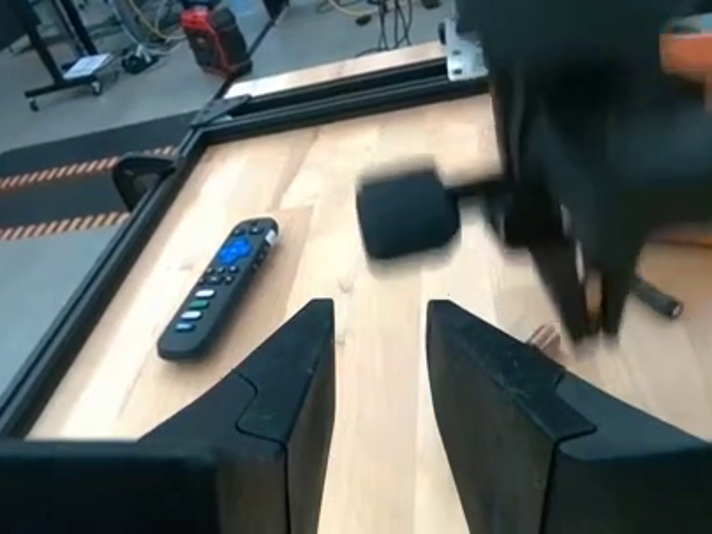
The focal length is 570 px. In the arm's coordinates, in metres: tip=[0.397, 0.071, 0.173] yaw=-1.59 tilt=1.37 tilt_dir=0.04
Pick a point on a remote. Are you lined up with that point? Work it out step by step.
Remote: at (219, 282)
Going straight down, the gripper lands: below the picture
Gap right in the picture ≈ -0.142 m
Gap up in the picture ≈ 0.238 m
Picture right, in the arm's axes = (cos(yaw), sin(yaw)) = (cos(-1.59), sin(-1.59)) = (-0.019, -1.000)
Picture up, in the arm's axes = (-sin(yaw), cos(yaw)) = (1.000, -0.019)
Move = gap right × picture right + gap up × picture up = -0.142 × (-0.019, -1.000) + 0.238 × (1.000, -0.019) = (0.241, 0.137) m
Target = tip + move = (0.397, 0.071) + (0.241, 0.137) = (0.638, 0.208) m
Distance to move = √(0.241² + 0.137²) = 0.277 m
Lined up (within 0.02 m)? 0.277 ≥ 0.02, so no
